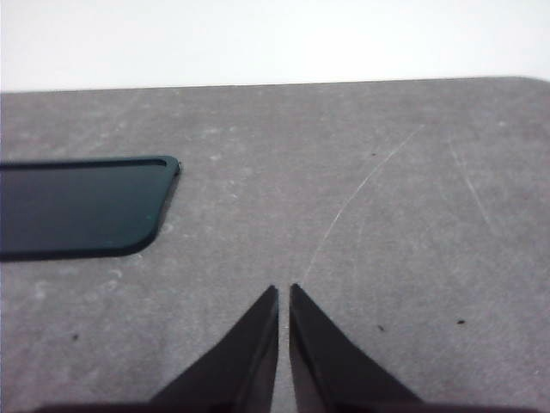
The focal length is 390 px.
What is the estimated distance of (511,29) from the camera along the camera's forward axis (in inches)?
25.75

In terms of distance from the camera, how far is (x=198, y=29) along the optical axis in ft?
2.075

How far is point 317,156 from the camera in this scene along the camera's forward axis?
0.456m

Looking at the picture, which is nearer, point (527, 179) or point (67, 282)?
point (67, 282)

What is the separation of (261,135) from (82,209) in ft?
0.771

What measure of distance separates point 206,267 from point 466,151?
0.334 meters

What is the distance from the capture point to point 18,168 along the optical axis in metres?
0.433

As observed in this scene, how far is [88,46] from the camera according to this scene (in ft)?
2.092

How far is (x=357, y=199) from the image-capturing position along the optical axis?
0.378m

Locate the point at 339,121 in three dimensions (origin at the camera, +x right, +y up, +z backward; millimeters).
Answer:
(81, 117, -541)

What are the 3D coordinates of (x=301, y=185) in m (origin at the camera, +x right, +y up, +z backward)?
(0.020, 0.021, -0.401)

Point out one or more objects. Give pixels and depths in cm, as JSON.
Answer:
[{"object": "tray", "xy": [78, 207], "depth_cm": 36.5}]

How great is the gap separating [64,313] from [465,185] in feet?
1.217

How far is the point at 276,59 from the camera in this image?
0.664 metres

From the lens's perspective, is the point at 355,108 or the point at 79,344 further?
the point at 355,108

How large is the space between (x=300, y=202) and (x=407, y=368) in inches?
7.30

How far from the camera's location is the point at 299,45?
65.2 cm

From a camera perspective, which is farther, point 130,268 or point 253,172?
point 253,172
